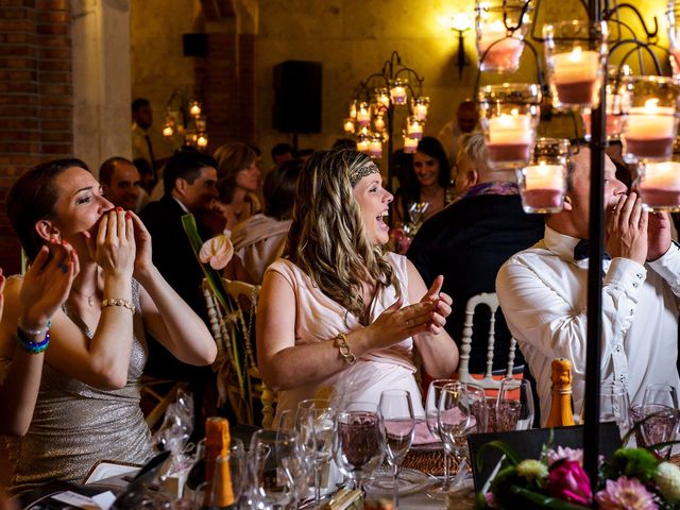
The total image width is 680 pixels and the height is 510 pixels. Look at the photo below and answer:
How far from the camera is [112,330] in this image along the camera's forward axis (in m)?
2.37

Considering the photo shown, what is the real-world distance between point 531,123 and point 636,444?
0.81 meters

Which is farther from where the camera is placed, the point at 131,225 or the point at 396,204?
the point at 396,204

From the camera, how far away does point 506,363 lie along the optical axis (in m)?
3.60

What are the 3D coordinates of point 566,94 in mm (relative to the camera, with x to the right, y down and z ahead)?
(340, -242, 1351)

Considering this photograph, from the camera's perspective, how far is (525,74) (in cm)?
1109

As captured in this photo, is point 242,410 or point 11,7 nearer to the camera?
point 242,410

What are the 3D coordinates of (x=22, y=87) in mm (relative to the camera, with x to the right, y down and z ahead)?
(-1904, -1005, 5402)

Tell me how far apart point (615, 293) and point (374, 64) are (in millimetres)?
9509

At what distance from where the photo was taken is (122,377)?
238 cm

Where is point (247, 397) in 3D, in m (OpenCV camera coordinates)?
(-0.42, 0.64, 4.05)

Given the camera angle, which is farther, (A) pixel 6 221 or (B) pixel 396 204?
(B) pixel 396 204

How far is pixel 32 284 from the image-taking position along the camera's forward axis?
209 centimetres

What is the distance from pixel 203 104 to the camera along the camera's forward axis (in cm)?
1253

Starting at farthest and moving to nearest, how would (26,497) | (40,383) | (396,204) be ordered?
(396,204) > (40,383) > (26,497)

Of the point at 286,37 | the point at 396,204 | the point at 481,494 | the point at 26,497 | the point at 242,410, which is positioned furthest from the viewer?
the point at 286,37

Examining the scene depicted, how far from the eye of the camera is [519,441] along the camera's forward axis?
159cm

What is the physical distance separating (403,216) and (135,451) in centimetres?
420

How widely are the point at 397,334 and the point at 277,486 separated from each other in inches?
38.7

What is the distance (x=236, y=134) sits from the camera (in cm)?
1222

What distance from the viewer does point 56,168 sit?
8.16 ft

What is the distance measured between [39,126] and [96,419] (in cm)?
347

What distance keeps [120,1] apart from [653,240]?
167 inches
